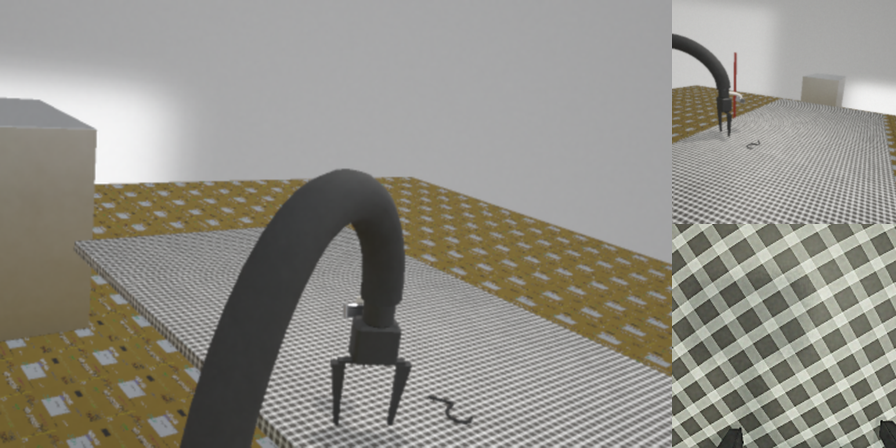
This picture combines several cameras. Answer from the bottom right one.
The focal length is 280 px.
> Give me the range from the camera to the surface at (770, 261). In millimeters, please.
147 millimeters.
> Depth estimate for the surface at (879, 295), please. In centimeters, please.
15.1 centimeters.
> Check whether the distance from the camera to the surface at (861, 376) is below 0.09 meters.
Nope.
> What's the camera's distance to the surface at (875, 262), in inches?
5.8 inches.
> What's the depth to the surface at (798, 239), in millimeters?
145 millimeters.
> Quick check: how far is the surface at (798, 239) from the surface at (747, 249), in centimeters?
2.7 centimeters.
